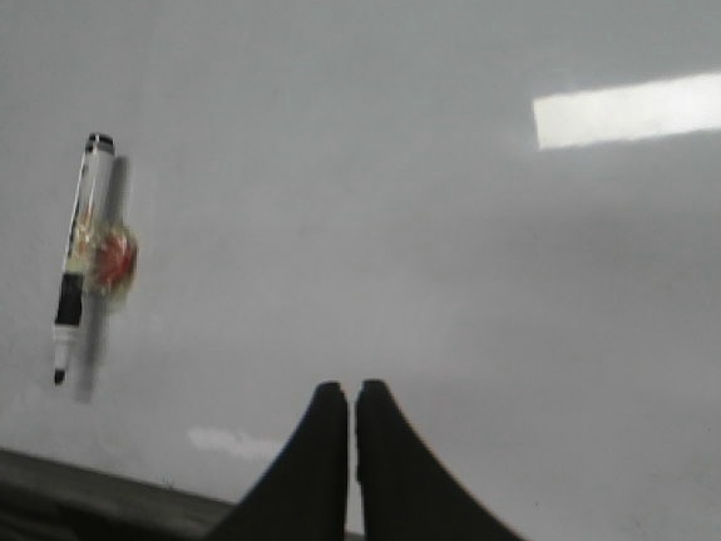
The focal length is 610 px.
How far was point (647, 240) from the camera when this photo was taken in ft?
0.76

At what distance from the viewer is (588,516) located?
227 mm

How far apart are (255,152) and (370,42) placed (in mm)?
80

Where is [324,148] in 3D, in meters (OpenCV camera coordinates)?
(-0.018, -0.060, 0.300)

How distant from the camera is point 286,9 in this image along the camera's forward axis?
0.33 meters

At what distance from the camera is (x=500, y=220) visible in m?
0.26

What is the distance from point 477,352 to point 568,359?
0.116 ft

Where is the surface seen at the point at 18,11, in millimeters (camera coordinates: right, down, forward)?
(-242, -182, 432)

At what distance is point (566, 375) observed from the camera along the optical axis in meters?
0.24

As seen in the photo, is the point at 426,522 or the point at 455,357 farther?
the point at 455,357

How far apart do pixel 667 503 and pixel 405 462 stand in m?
0.18

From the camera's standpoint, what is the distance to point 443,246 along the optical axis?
0.27m

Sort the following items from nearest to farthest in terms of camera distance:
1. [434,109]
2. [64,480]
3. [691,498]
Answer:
[691,498] → [434,109] → [64,480]

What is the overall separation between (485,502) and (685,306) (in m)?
0.10

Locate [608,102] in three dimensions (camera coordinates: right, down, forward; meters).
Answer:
(0.099, -0.067, 0.246)

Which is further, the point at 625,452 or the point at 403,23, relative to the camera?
the point at 403,23

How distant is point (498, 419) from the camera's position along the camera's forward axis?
245 millimetres

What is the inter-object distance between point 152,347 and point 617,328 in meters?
0.23

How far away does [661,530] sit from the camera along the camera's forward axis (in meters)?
0.22

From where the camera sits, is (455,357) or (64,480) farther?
(64,480)

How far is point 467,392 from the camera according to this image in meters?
0.25

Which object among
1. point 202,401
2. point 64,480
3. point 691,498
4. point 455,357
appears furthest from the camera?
point 64,480

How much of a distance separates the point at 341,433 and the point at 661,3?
23.4cm
